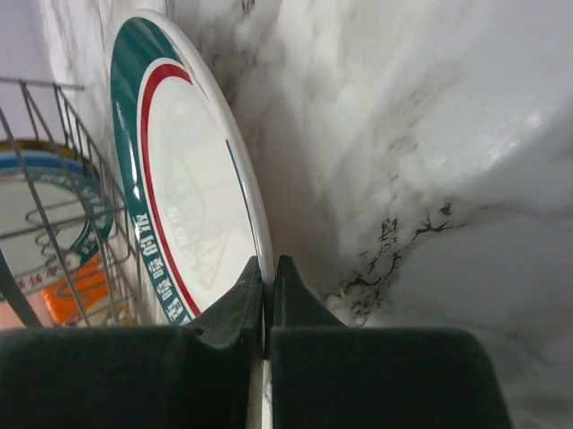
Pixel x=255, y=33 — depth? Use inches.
5.1 in

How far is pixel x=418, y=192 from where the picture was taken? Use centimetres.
9.6 cm

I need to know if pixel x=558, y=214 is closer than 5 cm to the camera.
no

